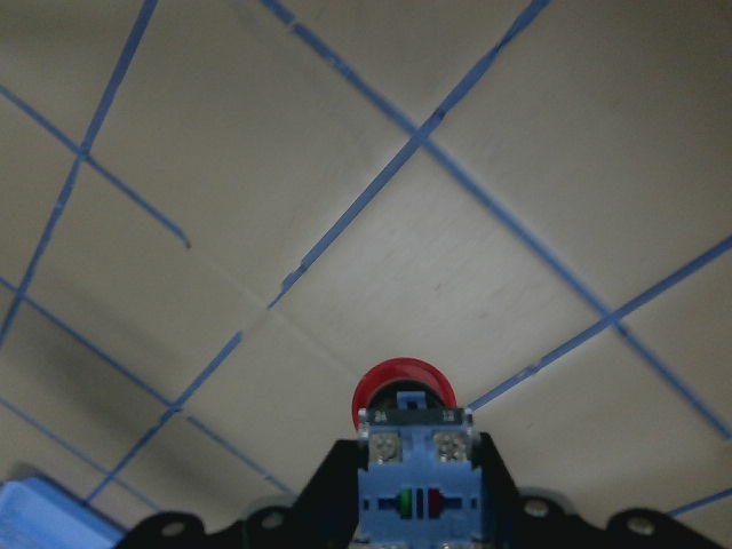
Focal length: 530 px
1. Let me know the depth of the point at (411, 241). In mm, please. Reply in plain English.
The z-distance from the camera to the point at (411, 241) is 491 mm.
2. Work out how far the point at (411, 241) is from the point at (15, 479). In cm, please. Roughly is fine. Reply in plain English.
The estimated distance from the point at (15, 479) to the point at (411, 241) is 86 cm.
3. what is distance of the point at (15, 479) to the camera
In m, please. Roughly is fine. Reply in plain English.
The camera is separated from the point at (15, 479) by 0.91 m.
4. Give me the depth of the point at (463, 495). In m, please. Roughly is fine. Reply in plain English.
Relative to the camera, the point at (463, 495) sits at a depth of 0.13 m.
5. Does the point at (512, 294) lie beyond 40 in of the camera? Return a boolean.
False
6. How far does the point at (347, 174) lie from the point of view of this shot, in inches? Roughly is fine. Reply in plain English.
In this image, the depth of the point at (347, 174) is roughly 19 in.
